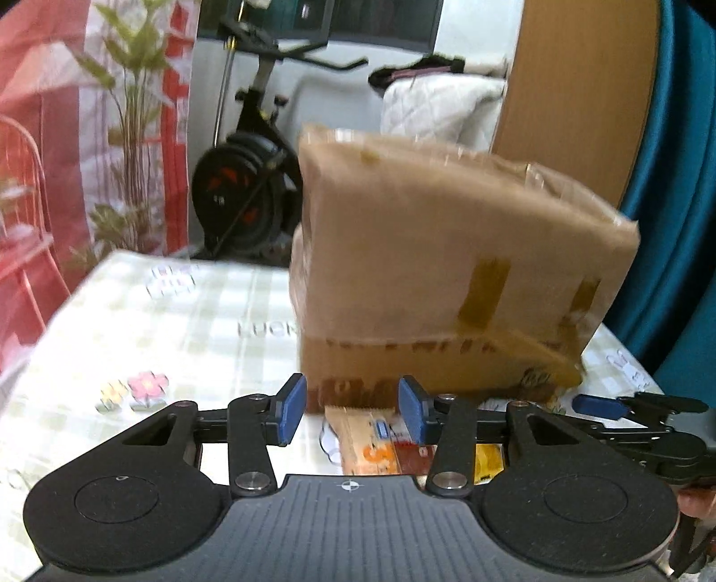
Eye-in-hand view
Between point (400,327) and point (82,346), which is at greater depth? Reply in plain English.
Point (82,346) sits farther back.

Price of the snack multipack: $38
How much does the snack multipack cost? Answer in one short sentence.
The snack multipack costs $38.

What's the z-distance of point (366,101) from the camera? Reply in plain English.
Close to 109.5cm.

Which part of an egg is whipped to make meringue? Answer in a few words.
The egg white

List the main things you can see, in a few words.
Brown box, small packets, patterned tablecloth, exercise bike, curtains, two grippers

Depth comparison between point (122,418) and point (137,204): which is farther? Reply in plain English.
Looks like point (137,204).

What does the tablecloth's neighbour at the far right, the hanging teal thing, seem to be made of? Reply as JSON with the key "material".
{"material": "fabric"}

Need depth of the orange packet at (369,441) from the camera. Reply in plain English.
About 23.9cm from the camera.

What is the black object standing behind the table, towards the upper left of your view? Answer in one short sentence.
It is an exercise bike.

